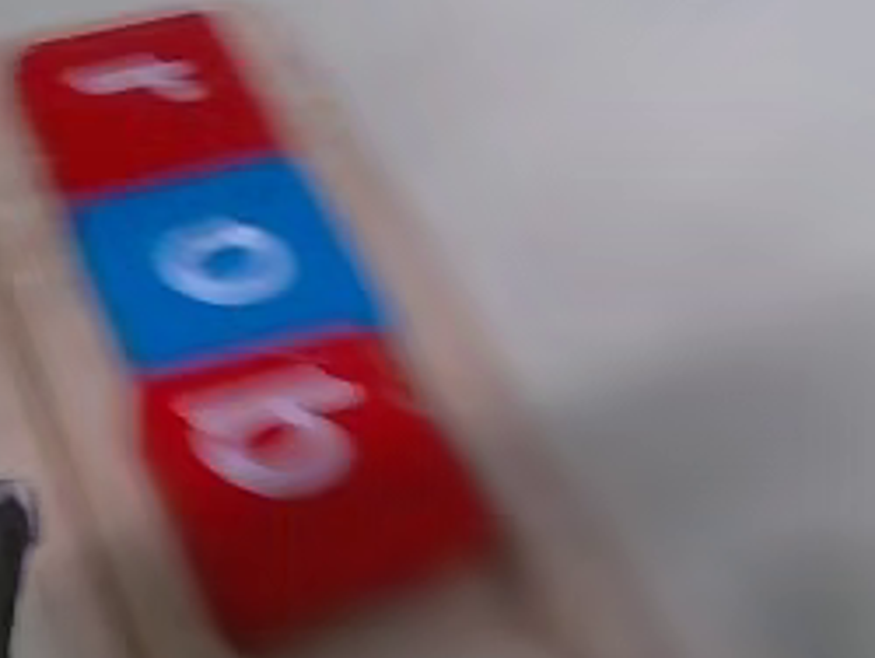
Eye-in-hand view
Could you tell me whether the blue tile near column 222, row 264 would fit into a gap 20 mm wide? no
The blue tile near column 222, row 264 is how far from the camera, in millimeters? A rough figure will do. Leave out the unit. 169
